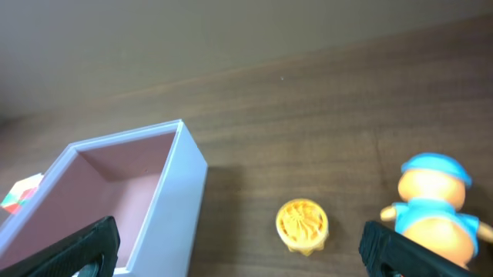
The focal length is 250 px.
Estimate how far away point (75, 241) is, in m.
0.071
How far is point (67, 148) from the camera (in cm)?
56.7
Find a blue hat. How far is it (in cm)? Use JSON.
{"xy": [427, 161], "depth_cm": 23.4}
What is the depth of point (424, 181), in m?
0.228
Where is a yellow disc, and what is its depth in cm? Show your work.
Location: (302, 222)
Edges: (301, 198), (301, 252)
Span in the image = 252 - 198 = 54 px
Real span ≈ 5.3 cm
Distance from the camera = focal length × real span / span in the image = 250 × 5.3 / 54 = 24.5 cm
